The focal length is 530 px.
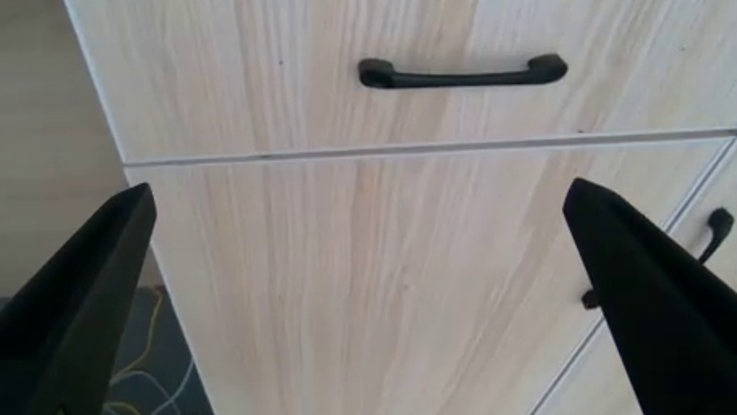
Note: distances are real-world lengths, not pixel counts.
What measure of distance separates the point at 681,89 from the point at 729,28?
44 millimetres

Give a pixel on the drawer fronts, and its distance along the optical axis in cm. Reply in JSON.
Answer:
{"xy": [457, 115], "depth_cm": 34.0}

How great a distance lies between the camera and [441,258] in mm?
469

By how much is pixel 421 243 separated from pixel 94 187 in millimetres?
855

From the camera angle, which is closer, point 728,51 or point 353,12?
point 353,12

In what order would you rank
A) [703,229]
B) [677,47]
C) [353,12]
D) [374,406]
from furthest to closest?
[374,406] > [703,229] > [677,47] > [353,12]

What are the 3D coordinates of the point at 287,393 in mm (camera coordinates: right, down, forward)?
(-101, 232, 651)

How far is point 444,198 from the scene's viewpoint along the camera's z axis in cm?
40.3

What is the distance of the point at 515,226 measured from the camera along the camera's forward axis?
1.481 feet

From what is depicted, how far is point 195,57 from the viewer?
0.269 m

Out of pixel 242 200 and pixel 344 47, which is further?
pixel 242 200

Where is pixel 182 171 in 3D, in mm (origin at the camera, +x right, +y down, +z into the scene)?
(-117, -23, 327)

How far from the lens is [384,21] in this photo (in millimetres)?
280

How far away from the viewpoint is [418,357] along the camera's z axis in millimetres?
629

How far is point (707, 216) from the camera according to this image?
0.506m

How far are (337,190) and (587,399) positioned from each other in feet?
2.187

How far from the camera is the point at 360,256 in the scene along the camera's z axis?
1.450 ft

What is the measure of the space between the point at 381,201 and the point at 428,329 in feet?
0.780
